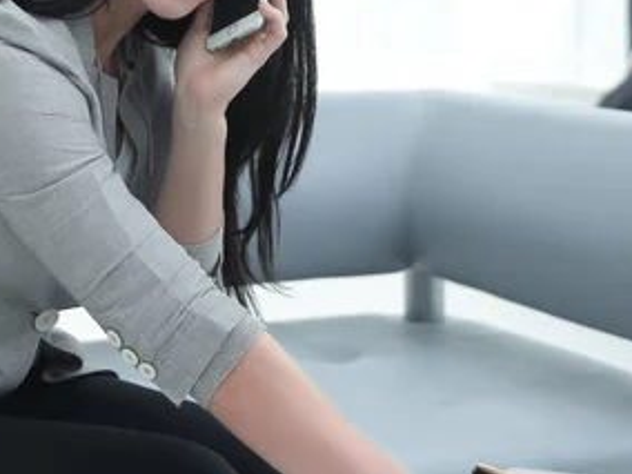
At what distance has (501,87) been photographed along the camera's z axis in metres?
6.84

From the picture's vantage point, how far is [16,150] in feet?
4.88

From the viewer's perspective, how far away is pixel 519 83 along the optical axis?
668 centimetres

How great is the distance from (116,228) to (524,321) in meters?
3.72

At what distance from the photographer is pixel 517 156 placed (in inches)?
99.9

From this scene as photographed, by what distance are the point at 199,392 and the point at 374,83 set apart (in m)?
5.35

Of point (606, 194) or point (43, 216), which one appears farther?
point (606, 194)

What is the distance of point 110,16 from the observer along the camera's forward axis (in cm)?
180

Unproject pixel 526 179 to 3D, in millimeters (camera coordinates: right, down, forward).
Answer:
(328, -90, 2499)

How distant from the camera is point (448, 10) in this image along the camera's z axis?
6860mm

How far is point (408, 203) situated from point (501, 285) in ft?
0.91

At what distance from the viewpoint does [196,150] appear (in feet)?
6.21

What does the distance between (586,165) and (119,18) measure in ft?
2.88

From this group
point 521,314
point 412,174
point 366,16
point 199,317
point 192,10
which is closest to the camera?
point 199,317

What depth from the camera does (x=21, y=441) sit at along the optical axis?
164 centimetres

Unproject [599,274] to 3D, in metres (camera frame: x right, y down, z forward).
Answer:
(0.41, 0.05, 2.34)

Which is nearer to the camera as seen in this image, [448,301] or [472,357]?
[472,357]

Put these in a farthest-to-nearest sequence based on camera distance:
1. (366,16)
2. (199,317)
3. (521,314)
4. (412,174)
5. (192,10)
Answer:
(366,16)
(521,314)
(412,174)
(192,10)
(199,317)

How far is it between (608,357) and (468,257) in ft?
6.67

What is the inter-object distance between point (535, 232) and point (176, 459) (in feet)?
3.22

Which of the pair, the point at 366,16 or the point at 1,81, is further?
the point at 366,16

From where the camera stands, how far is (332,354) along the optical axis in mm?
2640

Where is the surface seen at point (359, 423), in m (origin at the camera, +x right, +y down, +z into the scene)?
(0.06, 0.26, 2.21)
